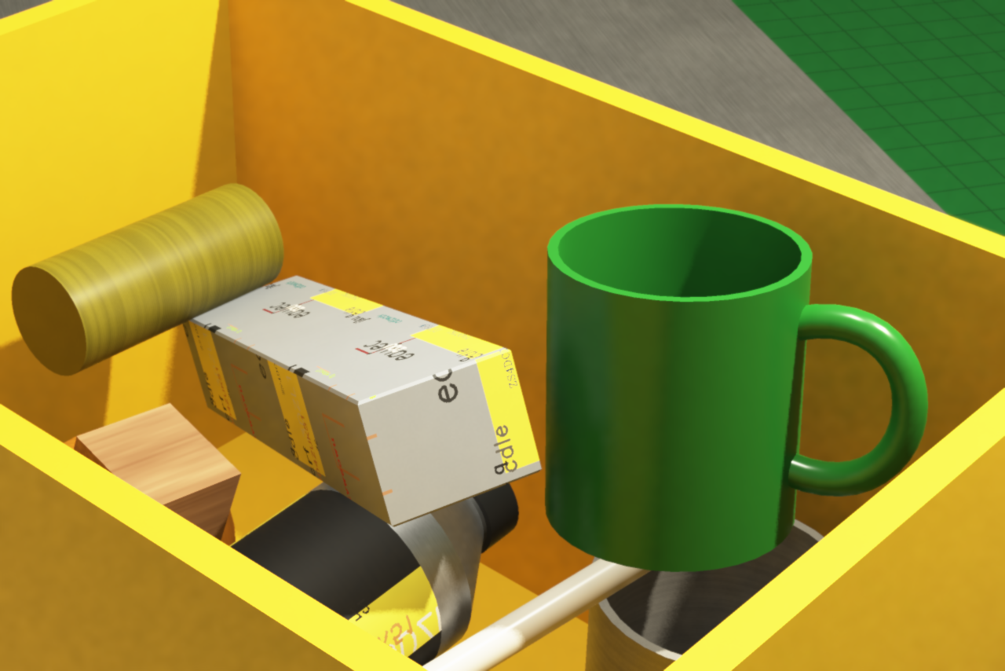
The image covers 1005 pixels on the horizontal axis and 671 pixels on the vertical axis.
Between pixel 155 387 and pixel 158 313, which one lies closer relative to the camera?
pixel 158 313

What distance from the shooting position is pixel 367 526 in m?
0.58

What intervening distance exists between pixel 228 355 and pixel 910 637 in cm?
25.9

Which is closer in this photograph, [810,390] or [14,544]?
[14,544]

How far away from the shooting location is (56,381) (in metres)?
0.77

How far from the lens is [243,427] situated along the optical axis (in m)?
0.68

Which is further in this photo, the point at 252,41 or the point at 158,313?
the point at 252,41

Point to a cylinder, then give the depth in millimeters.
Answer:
(146,278), 673 millimeters

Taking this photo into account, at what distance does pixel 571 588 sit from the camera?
60.2 centimetres

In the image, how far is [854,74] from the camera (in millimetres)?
2700

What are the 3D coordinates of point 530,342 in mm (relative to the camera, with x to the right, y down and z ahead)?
(10, 2, 726)

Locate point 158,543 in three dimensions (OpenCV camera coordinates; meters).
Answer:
(-0.078, 0.047, 0.457)

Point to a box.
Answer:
[366,396]

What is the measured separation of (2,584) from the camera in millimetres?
516

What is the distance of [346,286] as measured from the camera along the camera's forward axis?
2.571 feet

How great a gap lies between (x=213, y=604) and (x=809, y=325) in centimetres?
19.8

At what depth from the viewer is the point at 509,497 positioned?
0.63 meters

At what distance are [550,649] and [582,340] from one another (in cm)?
22.7

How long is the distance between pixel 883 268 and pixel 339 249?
0.809 feet
